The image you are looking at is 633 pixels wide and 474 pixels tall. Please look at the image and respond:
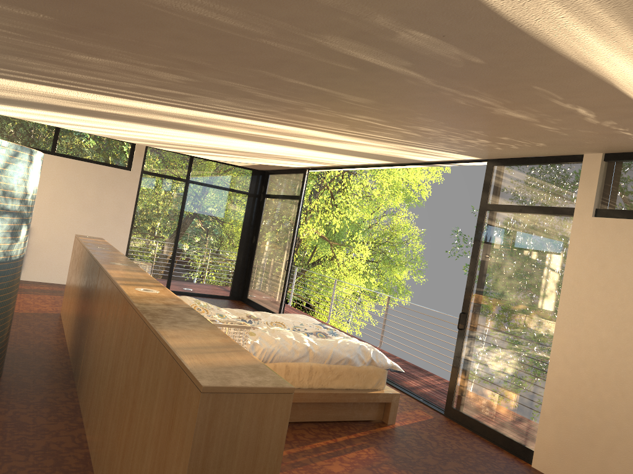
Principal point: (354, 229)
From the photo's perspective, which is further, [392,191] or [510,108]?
[392,191]

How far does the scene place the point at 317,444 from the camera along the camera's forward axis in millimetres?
3920

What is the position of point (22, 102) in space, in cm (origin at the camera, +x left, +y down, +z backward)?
(171, -65, -281)

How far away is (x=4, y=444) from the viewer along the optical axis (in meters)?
3.09

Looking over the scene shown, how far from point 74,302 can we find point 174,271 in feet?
14.1

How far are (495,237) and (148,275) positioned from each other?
298 cm

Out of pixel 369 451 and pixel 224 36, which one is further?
pixel 369 451

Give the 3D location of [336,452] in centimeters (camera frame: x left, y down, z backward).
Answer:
(13, 157, -383)

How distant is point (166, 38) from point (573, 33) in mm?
1047

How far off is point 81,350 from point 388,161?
360cm

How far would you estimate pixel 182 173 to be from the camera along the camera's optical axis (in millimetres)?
9576

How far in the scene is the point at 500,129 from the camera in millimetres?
3069

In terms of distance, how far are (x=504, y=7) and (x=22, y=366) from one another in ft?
15.6

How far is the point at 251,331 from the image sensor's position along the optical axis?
4.42 meters

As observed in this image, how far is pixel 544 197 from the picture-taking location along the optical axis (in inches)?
181

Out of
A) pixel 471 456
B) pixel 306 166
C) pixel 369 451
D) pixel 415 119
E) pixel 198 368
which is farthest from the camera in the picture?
pixel 306 166

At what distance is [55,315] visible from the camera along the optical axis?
21.1ft

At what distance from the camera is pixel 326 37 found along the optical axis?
141 centimetres

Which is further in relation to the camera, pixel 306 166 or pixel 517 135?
pixel 306 166

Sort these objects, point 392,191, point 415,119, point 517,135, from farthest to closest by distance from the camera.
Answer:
point 392,191 > point 517,135 > point 415,119

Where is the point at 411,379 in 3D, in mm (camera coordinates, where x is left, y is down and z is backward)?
(-660, 1760, -6381)

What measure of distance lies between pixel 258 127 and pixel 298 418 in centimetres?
229

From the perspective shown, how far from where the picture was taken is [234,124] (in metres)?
3.37
